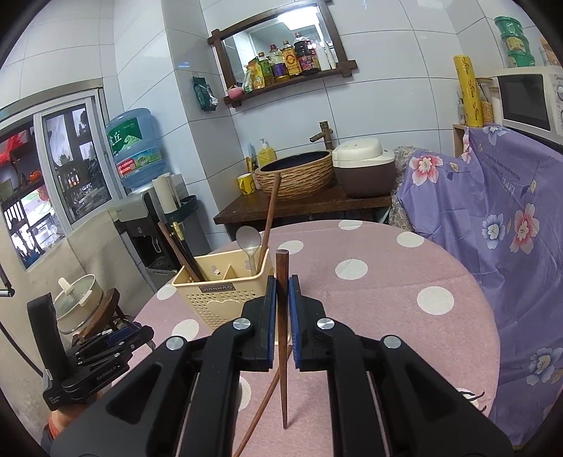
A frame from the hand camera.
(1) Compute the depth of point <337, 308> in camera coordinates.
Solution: Around 35.4 centimeters
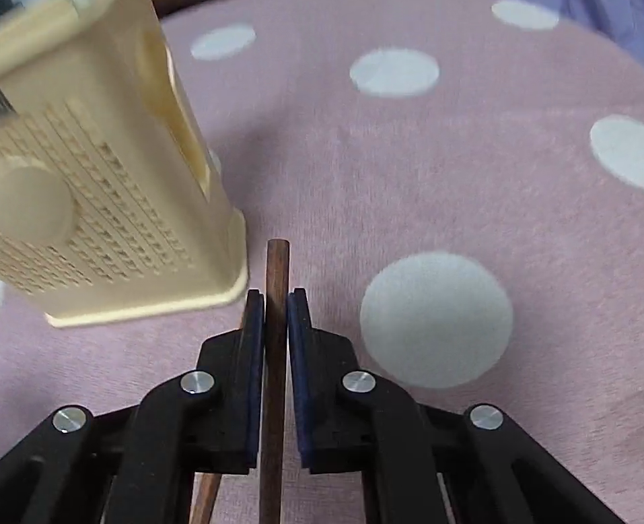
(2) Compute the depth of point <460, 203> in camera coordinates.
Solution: Around 21.3 centimeters
